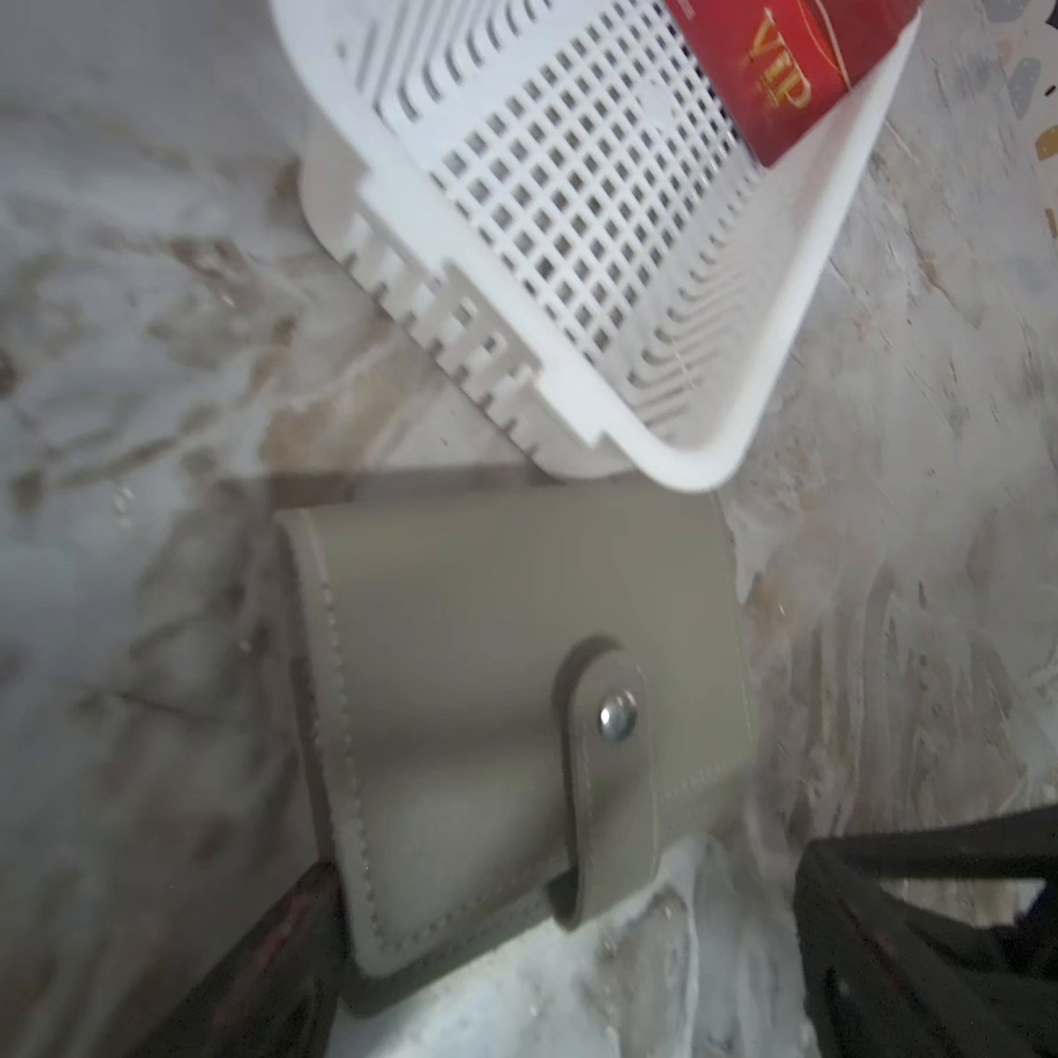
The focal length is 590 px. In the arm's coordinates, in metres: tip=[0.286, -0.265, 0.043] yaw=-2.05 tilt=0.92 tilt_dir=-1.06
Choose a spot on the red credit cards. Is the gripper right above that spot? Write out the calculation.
Red credit cards: pixel (788, 63)
Where the gripper would land: (537, 874)
Error right in the image: about 0.089 m
Error up in the image: about 0.224 m
Image right, in the arm's axes = (cos(yaw), sin(yaw)) = (cos(-2.05), sin(-2.05)) = (-0.461, -0.887)
Image up, in the arm's axes = (-sin(yaw), cos(yaw)) = (0.887, -0.461)
Move = error right * image right + error up * image up = 0.089 * (-0.461, -0.887) + 0.224 * (0.887, -0.461) = (0.158, -0.182) m
New position = tip + move = (0.286, -0.265) + (0.158, -0.182) = (0.444, -0.447) m
Distance to move = sqrt(0.158^2 + (-0.182)^2) = 0.241 m
Lined up (within 0.02 m)? 0.241 >= 0.02, so no
